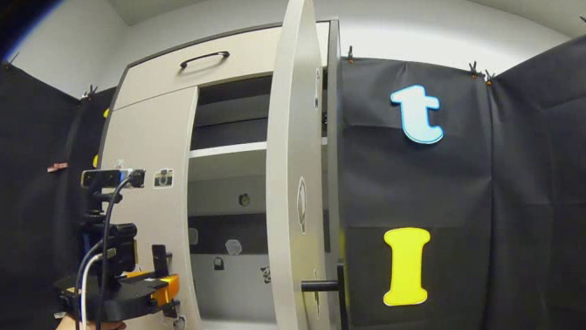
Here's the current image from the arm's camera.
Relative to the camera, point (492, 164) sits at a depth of 104 centimeters.
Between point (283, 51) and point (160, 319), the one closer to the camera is point (283, 51).
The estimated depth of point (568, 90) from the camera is 68 centimeters.
